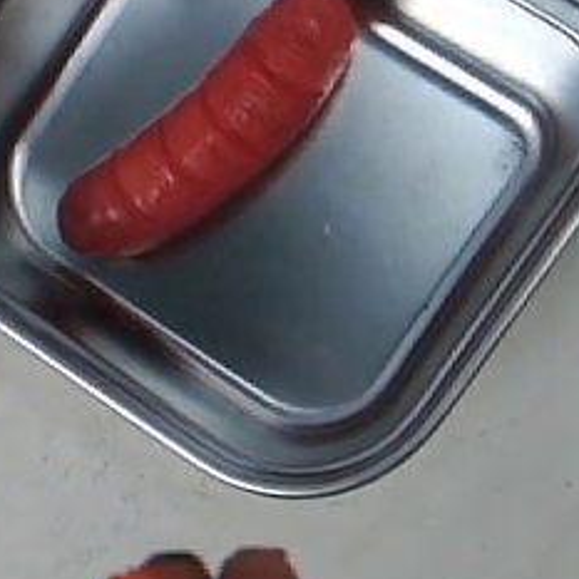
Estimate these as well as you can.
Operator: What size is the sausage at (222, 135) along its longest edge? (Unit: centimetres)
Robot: Approximately 9.1 cm.
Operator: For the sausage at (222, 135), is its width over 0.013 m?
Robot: yep
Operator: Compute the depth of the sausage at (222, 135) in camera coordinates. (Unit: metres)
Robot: 0.304 m.
